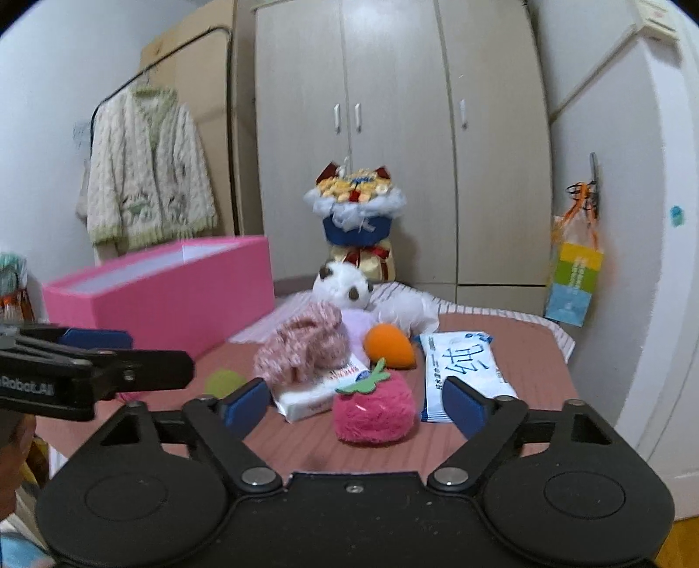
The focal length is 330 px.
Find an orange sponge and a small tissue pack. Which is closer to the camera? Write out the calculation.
Orange sponge: at (389, 348), depth ≈ 30.4 cm
Small tissue pack: at (315, 393), depth ≈ 24.6 cm
Comparison: 24.6 < 30.4
Closer to the camera: small tissue pack
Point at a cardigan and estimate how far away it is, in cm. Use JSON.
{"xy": [144, 162], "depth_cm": 92.4}
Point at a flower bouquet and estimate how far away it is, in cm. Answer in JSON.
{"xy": [356, 210], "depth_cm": 81.8}
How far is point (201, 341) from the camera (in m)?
0.35
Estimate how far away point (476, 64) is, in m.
0.82
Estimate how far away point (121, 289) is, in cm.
24.0
